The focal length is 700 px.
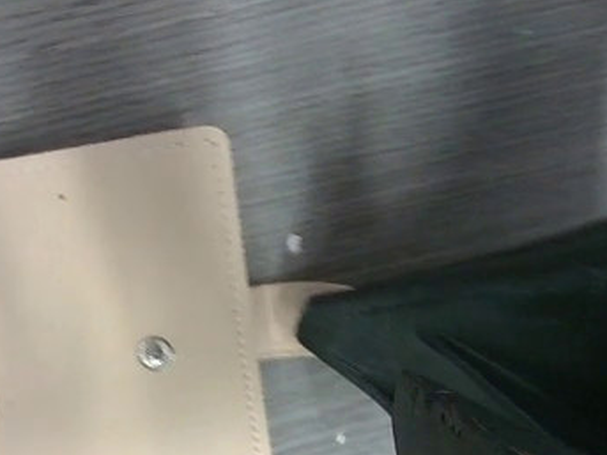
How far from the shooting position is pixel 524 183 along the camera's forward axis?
20.7 cm

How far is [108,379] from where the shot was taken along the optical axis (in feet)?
0.55

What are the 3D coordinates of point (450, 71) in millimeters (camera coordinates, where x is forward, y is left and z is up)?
(194, -38, 40)

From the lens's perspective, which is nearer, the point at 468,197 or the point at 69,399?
the point at 69,399

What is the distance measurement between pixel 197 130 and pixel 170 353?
5.5 centimetres

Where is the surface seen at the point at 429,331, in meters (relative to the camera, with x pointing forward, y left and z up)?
(0.162, -0.028, -0.024)

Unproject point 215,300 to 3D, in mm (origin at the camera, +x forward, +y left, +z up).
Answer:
(172, 22, -18)

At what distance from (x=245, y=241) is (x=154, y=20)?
0.196ft

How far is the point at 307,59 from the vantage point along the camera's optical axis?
183mm

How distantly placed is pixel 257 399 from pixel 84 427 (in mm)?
45

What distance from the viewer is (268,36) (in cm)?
17.9

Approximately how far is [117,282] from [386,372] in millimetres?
69

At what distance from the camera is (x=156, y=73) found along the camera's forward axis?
6.82 inches

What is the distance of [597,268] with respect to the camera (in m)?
0.13

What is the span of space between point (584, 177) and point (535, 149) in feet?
0.06

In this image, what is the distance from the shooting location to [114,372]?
0.17 metres

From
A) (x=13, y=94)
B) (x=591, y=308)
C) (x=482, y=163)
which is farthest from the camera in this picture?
(x=482, y=163)

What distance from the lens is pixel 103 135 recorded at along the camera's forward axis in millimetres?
172

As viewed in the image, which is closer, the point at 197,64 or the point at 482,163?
the point at 197,64

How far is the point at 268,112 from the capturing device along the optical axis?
0.599 feet

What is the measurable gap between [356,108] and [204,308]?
6.6 cm

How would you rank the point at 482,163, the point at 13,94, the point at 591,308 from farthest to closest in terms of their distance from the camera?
the point at 482,163 → the point at 13,94 → the point at 591,308
